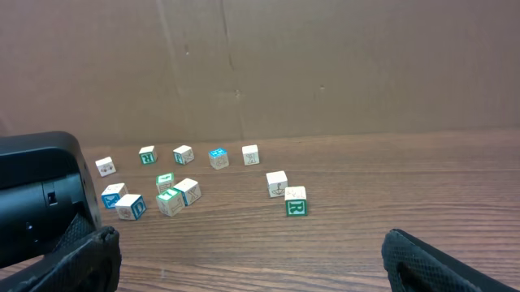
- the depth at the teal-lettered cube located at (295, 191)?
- 38.6cm
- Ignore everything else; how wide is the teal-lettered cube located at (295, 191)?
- 3.0cm
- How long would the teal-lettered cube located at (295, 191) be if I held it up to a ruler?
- 4.2cm
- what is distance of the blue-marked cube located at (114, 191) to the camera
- 45.6cm
